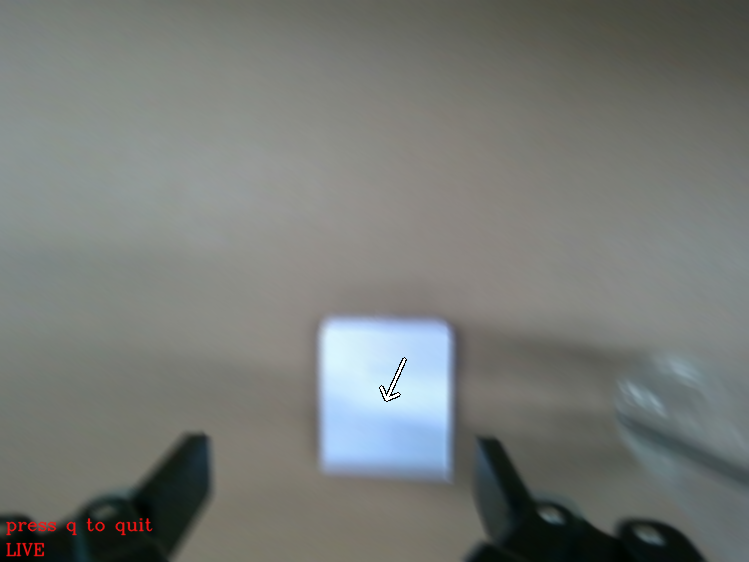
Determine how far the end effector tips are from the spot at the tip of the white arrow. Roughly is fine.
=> around 10 cm
